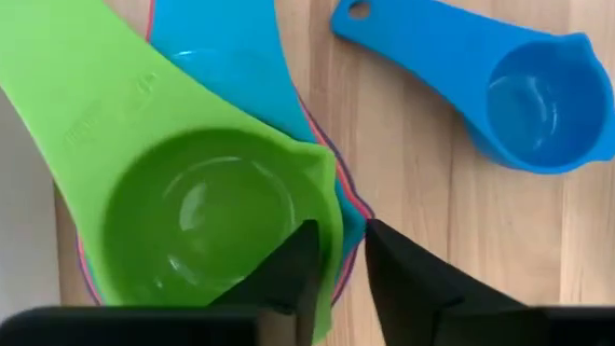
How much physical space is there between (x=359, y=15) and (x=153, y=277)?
0.458 ft

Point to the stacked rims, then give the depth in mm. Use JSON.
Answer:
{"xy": [339, 218], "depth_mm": 104}

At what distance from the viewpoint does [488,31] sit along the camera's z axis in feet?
0.491

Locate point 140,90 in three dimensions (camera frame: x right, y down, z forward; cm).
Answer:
(-4.8, -2.4, 10.1)

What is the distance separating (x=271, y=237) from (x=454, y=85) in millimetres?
100

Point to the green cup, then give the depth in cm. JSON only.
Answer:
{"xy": [196, 208], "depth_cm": 11.8}

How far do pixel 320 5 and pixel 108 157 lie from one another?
0.384 ft

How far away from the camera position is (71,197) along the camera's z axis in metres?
0.098

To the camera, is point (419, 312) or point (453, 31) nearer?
point (419, 312)

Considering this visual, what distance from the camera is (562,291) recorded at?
190 millimetres

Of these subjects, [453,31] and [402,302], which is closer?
[402,302]

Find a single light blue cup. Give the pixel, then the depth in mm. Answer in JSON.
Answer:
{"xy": [534, 101], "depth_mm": 173}

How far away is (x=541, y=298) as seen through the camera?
0.188m

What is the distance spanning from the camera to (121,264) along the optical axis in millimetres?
103

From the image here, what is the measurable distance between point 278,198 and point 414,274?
60 millimetres

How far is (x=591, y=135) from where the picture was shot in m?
0.153

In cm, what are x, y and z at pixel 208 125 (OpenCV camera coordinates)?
(-2.9, -1.4, 10.3)

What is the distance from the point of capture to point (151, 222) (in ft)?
0.365

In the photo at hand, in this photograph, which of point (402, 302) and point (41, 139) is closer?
point (402, 302)

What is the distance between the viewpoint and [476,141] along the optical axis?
160mm
